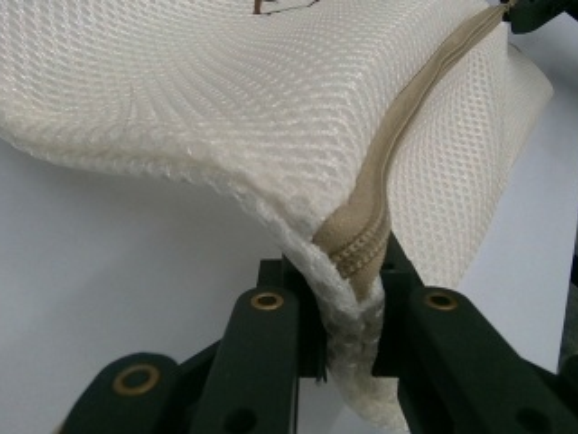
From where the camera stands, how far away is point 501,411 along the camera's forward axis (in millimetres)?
46

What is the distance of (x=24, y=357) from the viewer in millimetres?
98

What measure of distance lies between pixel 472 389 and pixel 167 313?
0.293 feet

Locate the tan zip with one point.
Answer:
[376,198]

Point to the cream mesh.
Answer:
[206,100]

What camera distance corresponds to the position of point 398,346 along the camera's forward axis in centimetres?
7.6

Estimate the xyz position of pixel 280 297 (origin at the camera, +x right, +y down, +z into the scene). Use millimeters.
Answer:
(-2, 15, 72)

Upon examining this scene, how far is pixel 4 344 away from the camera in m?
0.10

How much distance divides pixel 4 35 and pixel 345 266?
106 millimetres

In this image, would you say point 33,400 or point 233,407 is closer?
point 233,407

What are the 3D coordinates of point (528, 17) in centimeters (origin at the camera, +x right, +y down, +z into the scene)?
(15.1, -12.6, 24.5)

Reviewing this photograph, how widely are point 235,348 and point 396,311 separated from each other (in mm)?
33

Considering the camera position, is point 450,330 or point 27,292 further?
point 27,292

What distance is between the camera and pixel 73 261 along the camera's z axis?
0.11 metres

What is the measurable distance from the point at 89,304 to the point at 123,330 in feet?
0.04

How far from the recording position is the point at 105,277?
11.5 cm

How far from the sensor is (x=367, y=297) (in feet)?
0.25

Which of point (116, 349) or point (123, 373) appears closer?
point (123, 373)

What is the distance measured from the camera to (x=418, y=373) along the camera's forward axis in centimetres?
6.7
